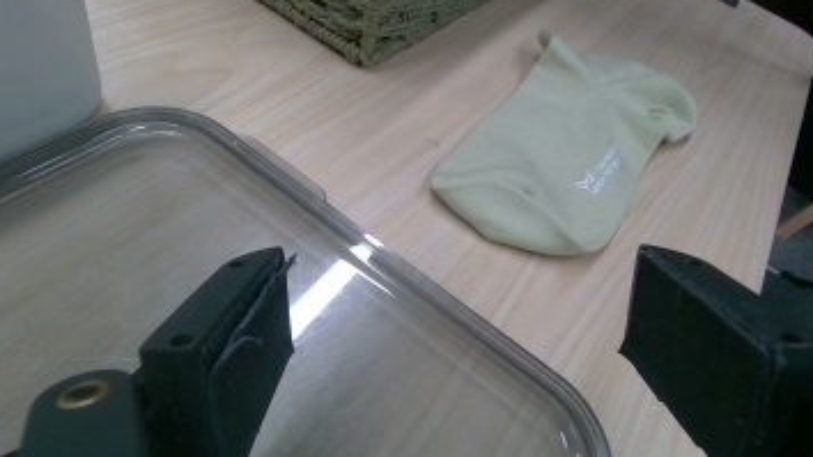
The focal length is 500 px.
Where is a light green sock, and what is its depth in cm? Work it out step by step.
Position in the image: (538, 175)
Endpoints: (503, 101), (630, 196)
Apparent size = √((630 − 503)² + (196 − 101)²) = 159 px
Actual size ≈ 7.6 cm
Depth = focal length × actual size / apparent size = 500 × 7.6 / 159 = 23.9 cm
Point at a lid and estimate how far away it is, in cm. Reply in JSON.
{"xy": [426, 425], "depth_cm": 14.4}
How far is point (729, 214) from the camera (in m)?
0.243
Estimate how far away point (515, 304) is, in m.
0.179
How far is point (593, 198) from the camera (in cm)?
22.2
